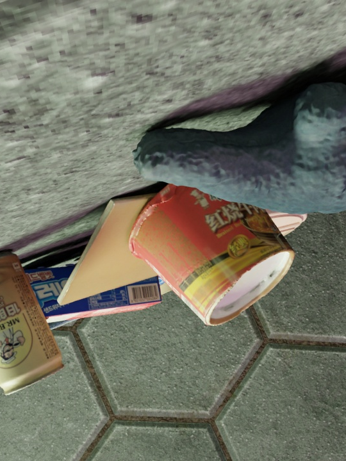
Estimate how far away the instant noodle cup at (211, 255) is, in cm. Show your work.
Endpoints: (160, 191), (267, 294)
Actual span ≈ 14.4 cm
Span in the image = √((267 - 160)² + (294 - 191)²) = 149 px
Focal length ≈ 590 px
Distance from the camera = focal length × actual span / span in the image = 590 × 14.4 / 149 = 57.0 cm
